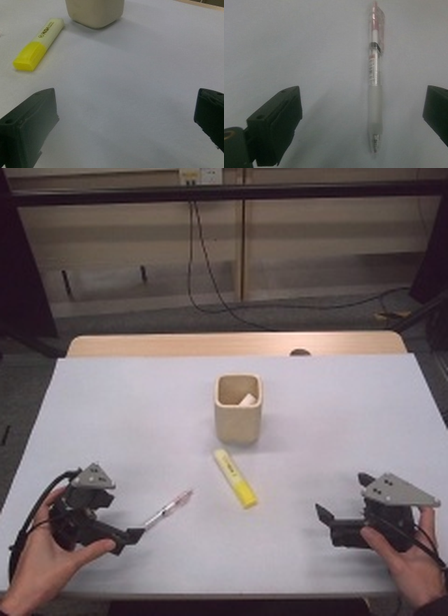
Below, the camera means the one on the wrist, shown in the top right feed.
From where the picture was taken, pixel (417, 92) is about 14.1cm away.
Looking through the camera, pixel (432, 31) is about 16.2cm away.
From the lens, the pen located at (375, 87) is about 14.1cm away.
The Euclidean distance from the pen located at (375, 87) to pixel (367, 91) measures 0.9cm.
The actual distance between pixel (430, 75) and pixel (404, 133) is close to 6.5cm.
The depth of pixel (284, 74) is 14.2cm.
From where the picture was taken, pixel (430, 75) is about 14.6cm away.
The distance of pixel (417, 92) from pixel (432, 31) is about 7.7cm.
